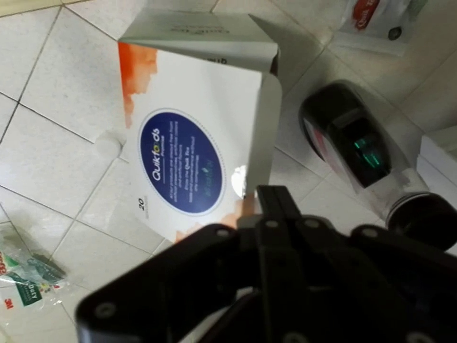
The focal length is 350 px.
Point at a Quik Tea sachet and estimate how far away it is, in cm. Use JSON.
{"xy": [376, 26], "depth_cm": 32.2}
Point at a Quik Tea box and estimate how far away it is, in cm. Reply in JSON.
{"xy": [198, 128], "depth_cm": 20.1}
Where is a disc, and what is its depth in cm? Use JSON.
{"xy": [106, 146], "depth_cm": 38.0}
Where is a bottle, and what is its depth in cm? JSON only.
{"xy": [367, 156], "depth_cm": 27.5}
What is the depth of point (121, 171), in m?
0.399
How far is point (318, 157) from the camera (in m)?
0.402
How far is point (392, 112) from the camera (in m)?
0.375
